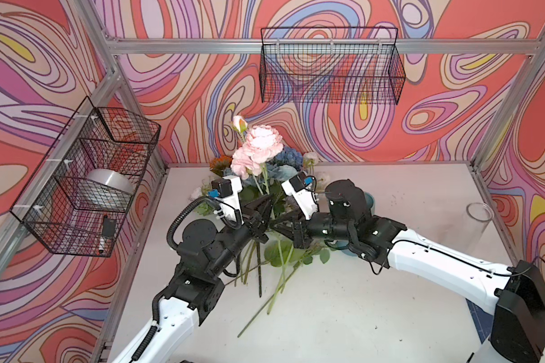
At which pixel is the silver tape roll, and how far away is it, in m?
(114, 190), 0.711 m
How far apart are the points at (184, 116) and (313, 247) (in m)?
0.627
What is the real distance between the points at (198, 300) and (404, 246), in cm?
35.9
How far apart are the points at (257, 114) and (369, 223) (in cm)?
65.2
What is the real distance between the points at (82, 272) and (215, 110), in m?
0.615
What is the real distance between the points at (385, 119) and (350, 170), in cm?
23.2
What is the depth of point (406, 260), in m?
0.558
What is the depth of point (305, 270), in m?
0.953
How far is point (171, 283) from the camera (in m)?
0.591
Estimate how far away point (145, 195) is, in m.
1.171
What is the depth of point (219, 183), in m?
0.599
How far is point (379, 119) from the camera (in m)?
1.153
